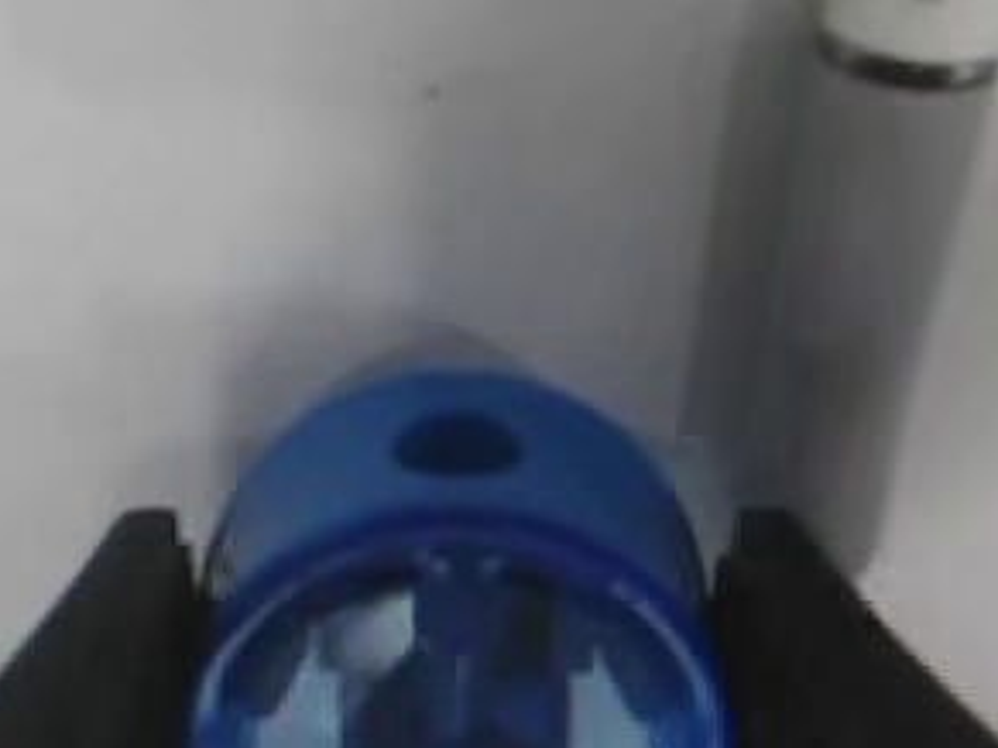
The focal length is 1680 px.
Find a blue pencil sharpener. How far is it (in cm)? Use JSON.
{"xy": [461, 735], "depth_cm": 10.3}
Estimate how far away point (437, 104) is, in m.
0.115
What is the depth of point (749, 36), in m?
0.113
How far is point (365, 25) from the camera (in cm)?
11.2
